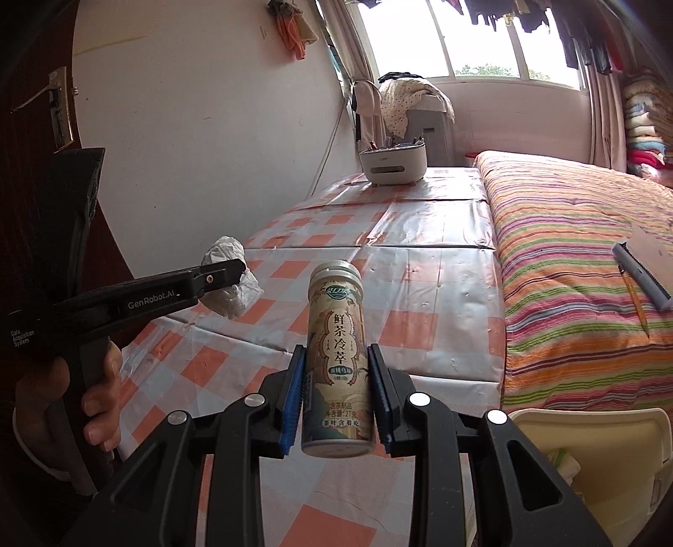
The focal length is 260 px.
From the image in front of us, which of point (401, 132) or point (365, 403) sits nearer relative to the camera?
point (365, 403)

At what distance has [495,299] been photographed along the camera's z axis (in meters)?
0.26

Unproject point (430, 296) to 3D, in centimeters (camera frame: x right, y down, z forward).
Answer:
(11.3, 2.7, 29.9)

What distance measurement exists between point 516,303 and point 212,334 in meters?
0.42

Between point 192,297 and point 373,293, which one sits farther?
point 373,293

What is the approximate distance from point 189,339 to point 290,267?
0.695ft

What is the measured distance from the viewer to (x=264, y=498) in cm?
13.5

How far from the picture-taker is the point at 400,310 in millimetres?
291

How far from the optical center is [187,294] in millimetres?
115

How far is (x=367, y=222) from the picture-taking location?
550mm

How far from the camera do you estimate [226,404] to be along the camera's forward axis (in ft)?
0.73

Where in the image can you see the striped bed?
(580,235)

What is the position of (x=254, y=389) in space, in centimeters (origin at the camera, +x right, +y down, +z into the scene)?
(-8.3, 11.7, 23.5)

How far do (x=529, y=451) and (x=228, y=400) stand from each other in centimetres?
26.2

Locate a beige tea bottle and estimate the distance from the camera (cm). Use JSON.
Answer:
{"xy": [336, 358], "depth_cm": 9.4}

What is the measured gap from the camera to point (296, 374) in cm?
9.2

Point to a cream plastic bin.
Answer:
[590, 425]

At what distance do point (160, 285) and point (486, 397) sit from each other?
0.24 m

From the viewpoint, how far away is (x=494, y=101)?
1.71m

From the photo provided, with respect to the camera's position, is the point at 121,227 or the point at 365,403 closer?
the point at 365,403
